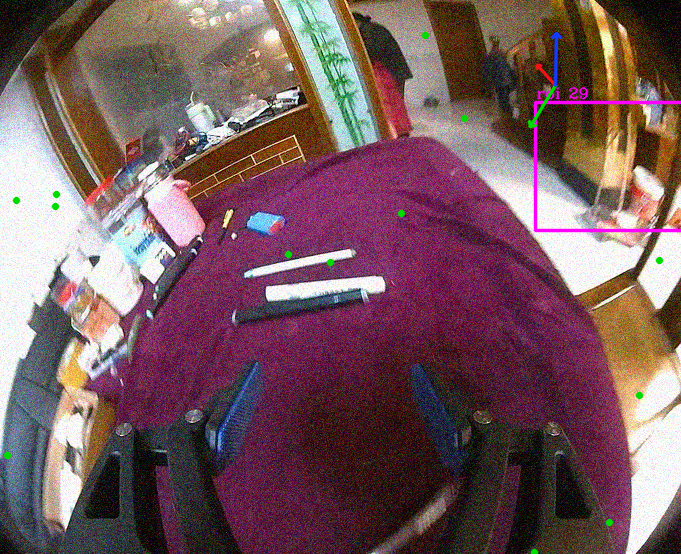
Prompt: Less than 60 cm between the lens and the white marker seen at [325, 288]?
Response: yes

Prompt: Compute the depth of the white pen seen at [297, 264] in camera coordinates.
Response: About 30.1 cm from the camera.

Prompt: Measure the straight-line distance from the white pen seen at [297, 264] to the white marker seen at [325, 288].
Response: It's about 6.9 cm.

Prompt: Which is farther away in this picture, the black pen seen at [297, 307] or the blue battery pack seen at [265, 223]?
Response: The farther one is the blue battery pack.

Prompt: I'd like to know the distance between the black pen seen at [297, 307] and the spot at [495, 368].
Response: Straight line: 18.1 cm.

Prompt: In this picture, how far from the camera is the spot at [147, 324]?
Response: Around 34.0 cm.

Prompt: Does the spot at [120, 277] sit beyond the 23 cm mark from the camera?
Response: yes

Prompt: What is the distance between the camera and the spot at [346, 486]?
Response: 14.0 cm or so.

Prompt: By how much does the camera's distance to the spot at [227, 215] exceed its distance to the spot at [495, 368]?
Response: The spot at [227, 215] is farther by 31.3 cm.

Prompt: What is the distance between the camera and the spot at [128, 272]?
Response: Estimated at 38.9 cm.

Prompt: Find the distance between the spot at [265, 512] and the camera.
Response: Roughly 13.7 cm.

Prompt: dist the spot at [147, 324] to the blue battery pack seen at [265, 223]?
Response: Around 25.3 cm, point to point.

